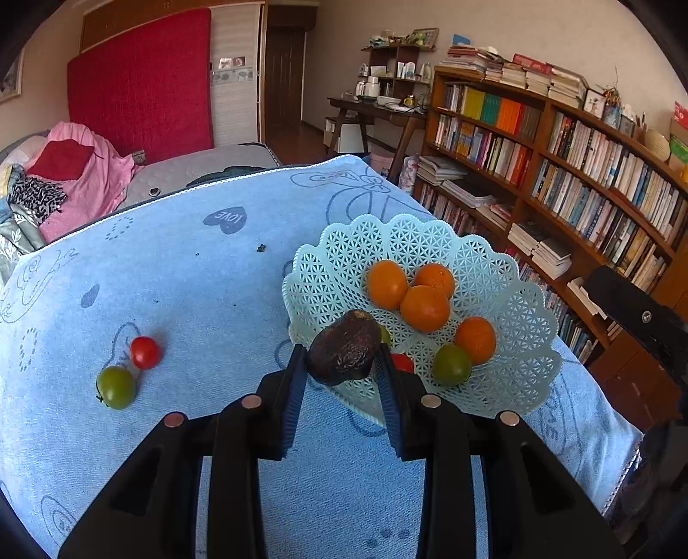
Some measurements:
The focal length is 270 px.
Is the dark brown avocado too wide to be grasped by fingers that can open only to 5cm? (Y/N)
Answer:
N.
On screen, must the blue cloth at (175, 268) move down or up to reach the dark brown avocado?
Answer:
down
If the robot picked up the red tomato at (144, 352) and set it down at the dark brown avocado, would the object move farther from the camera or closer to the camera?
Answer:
closer
